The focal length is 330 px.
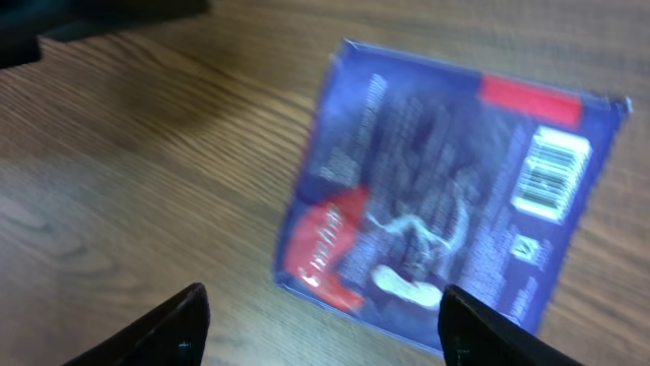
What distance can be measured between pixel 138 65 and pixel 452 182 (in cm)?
22.6

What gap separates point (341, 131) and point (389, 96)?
0.025 metres

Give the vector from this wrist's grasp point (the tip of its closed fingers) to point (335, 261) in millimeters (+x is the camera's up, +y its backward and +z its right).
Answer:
(-1, -54, 6)

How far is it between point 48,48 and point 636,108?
38.8cm

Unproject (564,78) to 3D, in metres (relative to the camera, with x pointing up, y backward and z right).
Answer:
(0.055, -0.175, 0.130)

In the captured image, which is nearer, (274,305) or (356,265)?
(356,265)

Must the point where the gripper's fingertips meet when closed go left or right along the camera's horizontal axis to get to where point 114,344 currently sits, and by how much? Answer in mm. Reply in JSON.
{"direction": "left", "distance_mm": 39}

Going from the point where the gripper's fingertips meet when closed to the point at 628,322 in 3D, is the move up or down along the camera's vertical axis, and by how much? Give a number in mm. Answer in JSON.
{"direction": "down", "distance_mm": 39}

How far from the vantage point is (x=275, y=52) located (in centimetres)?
21.1

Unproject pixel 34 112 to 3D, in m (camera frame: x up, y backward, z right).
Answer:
(0.055, -0.257, -0.227)

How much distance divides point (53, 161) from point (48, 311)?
0.120 metres

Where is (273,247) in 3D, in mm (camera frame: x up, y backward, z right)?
(-43, -216, -32)

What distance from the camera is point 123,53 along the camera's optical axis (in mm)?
237

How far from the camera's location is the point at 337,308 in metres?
0.151

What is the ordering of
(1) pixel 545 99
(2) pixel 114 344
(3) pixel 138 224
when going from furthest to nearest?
1. (3) pixel 138 224
2. (1) pixel 545 99
3. (2) pixel 114 344

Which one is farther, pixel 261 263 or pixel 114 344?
pixel 261 263

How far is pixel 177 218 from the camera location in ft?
0.760

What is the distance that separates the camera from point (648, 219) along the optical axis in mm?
169

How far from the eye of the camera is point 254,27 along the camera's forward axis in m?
0.214

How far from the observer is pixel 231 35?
0.715 ft

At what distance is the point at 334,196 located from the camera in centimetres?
14.7

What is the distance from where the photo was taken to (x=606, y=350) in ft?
0.574

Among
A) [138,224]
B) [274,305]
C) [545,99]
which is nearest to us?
[545,99]

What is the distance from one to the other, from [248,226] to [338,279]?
0.092 metres

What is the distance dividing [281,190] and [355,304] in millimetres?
92

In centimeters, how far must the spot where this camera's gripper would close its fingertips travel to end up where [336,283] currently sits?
5.6

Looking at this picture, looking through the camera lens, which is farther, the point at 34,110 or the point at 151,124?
the point at 34,110
